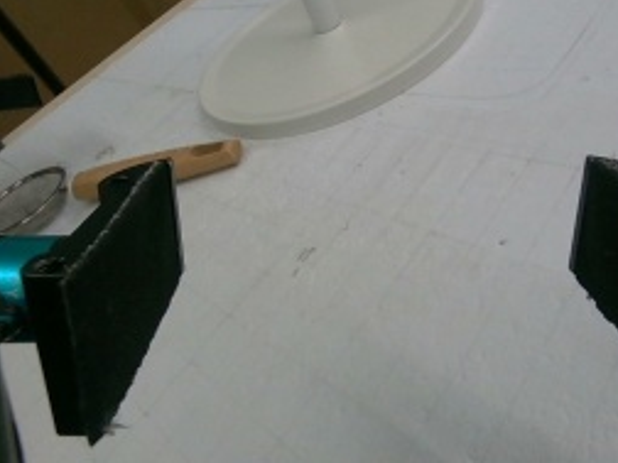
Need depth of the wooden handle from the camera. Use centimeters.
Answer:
Roughly 31.4 centimeters
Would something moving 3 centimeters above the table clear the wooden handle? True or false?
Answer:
True
